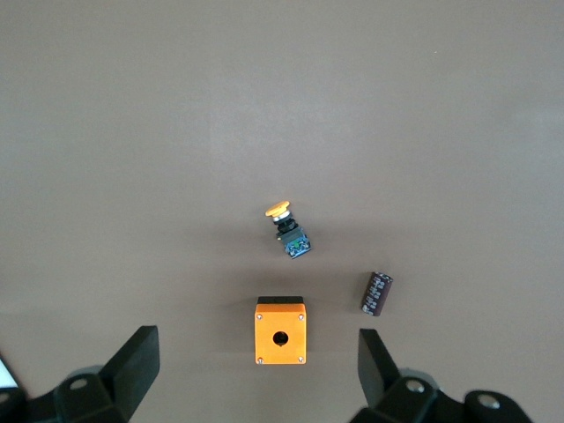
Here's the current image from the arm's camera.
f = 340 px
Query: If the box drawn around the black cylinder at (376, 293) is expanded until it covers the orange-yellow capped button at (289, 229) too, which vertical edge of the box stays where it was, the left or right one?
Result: Right.
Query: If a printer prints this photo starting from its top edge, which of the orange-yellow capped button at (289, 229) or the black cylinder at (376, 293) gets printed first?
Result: The orange-yellow capped button.
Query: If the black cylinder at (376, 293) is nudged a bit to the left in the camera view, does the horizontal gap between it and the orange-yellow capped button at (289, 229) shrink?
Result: Yes.
